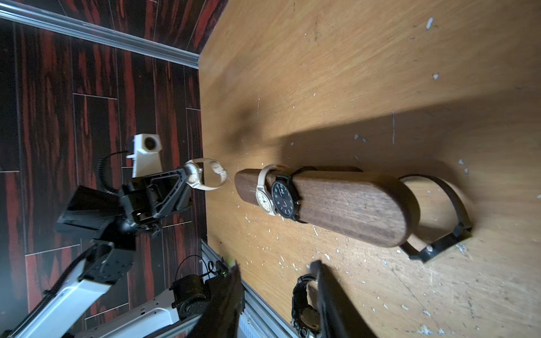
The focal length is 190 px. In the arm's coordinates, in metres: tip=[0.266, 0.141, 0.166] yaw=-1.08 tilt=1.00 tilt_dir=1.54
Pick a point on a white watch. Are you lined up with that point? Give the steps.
White watch: pixel (194, 173)
Going straight down, the gripper lands at: (363, 237)
Offset right in the picture ≈ -0.234 m
Offset up in the picture ≈ 0.035 m
Picture right, in the arm's axes = (cos(yaw), sin(yaw)) = (cos(-1.08), sin(-1.08)) = (0.471, -0.882)
Picture up, in the arm's axes = (-sin(yaw), cos(yaw)) = (0.882, 0.471)
Move = offset right × picture right + offset up × picture up = -0.234 × (0.471, -0.882) + 0.035 × (0.882, 0.471) = (-0.079, 0.223) m
Goal = tip + move = (0.266, 0.141) + (-0.079, 0.223) = (0.187, 0.364) m
Length of the move = √((-0.079)² + 0.223²) = 0.237 m
Lined up (within 0.02 m)? 0.237 ≥ 0.02, so no
